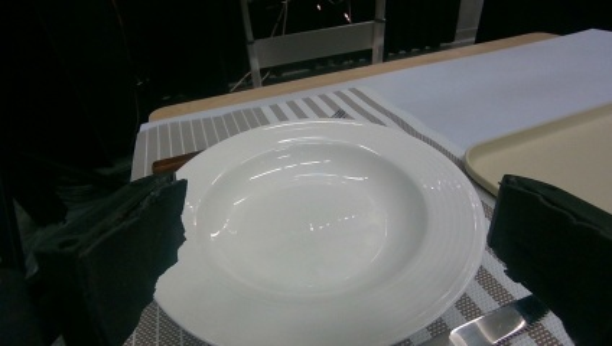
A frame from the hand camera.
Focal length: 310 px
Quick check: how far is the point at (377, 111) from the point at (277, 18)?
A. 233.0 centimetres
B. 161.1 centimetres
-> B. 161.1 centimetres
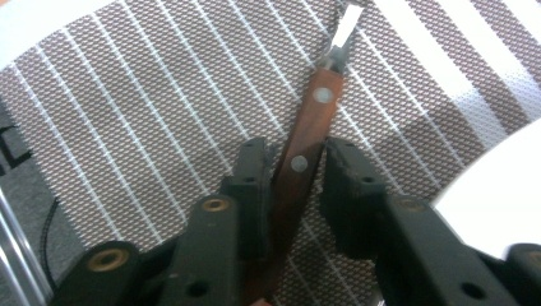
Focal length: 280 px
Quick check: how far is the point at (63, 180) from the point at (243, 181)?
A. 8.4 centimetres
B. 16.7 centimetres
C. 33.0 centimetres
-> A. 8.4 centimetres
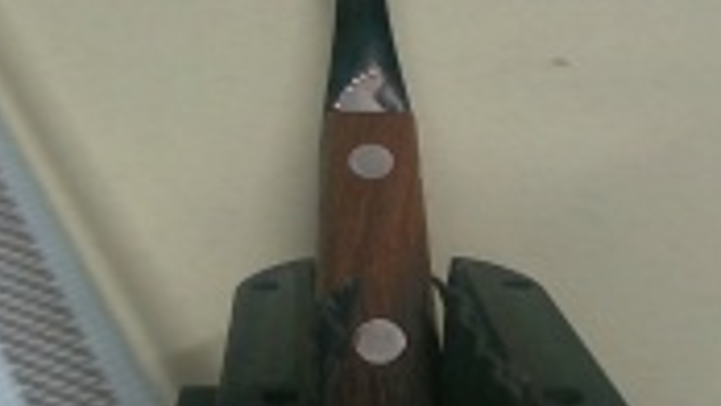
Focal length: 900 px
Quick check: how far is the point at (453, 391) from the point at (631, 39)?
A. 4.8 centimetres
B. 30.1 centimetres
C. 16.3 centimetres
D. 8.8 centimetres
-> D. 8.8 centimetres
